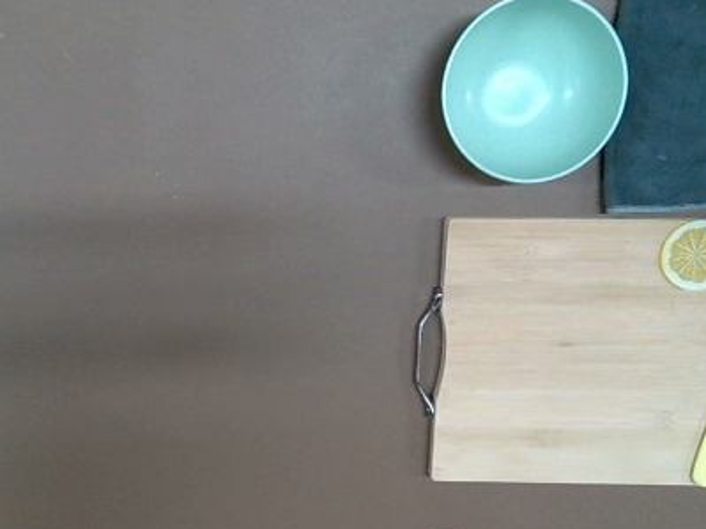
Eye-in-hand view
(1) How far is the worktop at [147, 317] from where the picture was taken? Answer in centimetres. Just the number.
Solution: 58.0
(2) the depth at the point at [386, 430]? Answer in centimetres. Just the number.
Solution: 61.5
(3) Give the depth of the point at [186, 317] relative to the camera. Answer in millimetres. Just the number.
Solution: 583
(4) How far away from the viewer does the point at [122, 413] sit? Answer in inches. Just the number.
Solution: 23.4
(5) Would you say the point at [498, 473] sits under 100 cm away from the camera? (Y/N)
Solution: Y
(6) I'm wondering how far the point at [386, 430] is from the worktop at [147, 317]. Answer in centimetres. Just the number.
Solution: 23.5
